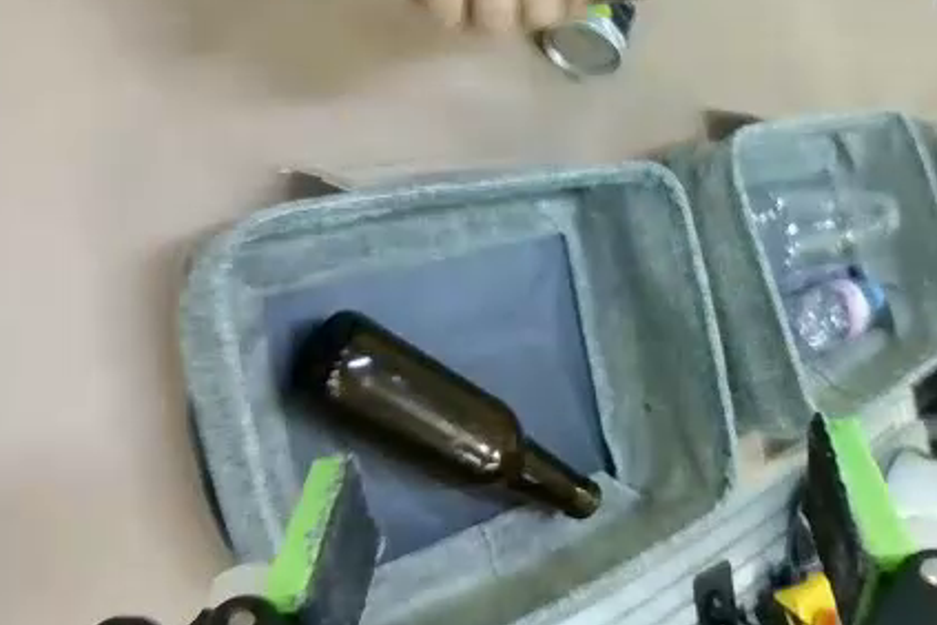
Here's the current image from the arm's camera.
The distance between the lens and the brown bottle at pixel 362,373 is 36.8 centimetres.
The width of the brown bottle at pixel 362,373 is 4.8 centimetres.
